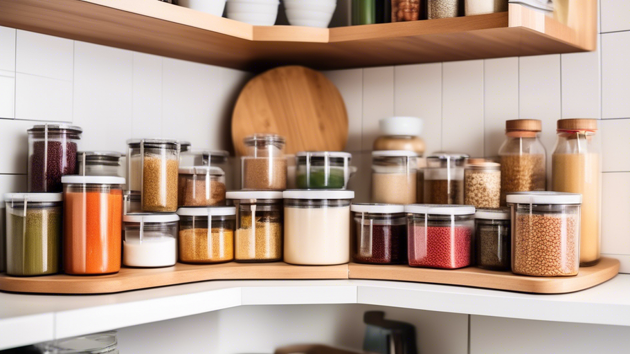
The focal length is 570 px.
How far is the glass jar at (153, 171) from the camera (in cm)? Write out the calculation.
Opposite edges: (153, 138), (153, 212)
Physical size ≈ 14.9 cm
Apparent size = 212 - 138 = 74 px
Depth = focal length · physical size / apparent size = 570 · 14.9 / 74 = 114.8 cm
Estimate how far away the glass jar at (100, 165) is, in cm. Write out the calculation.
Opposite edges: (78, 164), (124, 165)
Physical size ≈ 9.2 cm
Apparent size = √((124 - 78)² + (165 - 164)²) = 46 px
Depth = focal length · physical size / apparent size = 570 · 9.2 / 46 = 114.0 cm
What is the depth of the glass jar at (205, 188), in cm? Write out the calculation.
Opposite edges: (177, 186), (226, 186)
Physical size ≈ 10.3 cm
Apparent size = 226 - 177 = 49 px
Depth = focal length · physical size / apparent size = 570 · 10.3 / 49 = 119.8 cm
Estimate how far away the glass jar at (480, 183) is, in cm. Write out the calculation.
Opposite edges: (481, 158), (481, 208)
Physical size ≈ 10.5 cm
Apparent size = 208 - 158 = 50 px
Depth = focal length · physical size / apparent size = 570 · 10.5 / 50 = 119.7 cm
